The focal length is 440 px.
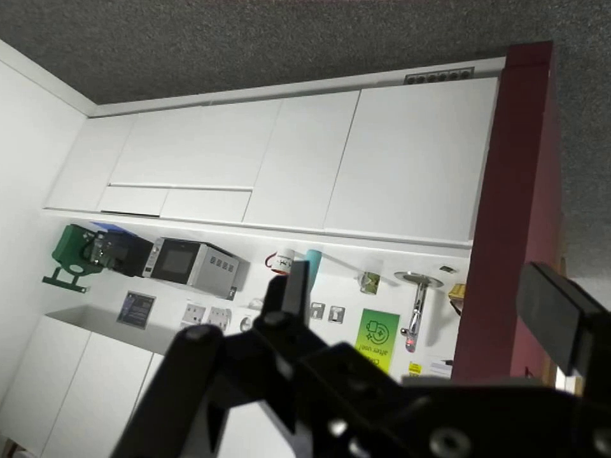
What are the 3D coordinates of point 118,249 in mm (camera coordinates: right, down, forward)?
(-1163, 129, 2791)

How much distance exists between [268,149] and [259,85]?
0.495m

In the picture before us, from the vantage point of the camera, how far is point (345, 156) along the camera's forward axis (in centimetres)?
192.4

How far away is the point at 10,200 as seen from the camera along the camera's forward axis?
2.896 metres

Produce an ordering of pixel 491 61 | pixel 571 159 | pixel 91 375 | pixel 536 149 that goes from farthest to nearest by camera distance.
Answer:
pixel 91 375, pixel 571 159, pixel 491 61, pixel 536 149

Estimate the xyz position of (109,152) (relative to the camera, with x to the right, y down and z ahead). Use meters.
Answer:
(-1.276, -0.498, 2.926)

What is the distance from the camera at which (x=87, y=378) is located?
8.623ft

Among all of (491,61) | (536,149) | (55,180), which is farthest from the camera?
(55,180)

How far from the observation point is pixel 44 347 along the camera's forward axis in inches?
116.14

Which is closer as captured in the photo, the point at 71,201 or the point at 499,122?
the point at 499,122

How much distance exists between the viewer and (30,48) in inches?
110.80

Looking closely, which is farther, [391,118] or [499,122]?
[391,118]

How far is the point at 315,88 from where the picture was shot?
2.243 meters

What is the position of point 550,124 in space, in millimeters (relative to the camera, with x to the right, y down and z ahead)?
(969, -415, 1670)

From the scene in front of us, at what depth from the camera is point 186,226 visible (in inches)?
90.38

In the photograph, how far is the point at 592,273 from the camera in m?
3.771

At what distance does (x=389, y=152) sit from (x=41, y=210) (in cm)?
247.7

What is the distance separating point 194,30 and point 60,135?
5.027 feet

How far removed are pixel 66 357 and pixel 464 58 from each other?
281.6 cm

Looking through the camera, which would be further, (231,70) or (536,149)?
(231,70)

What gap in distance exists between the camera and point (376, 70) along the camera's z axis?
6.765 ft

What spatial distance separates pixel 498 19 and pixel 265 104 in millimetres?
1200

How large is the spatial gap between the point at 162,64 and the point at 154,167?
23.23 inches
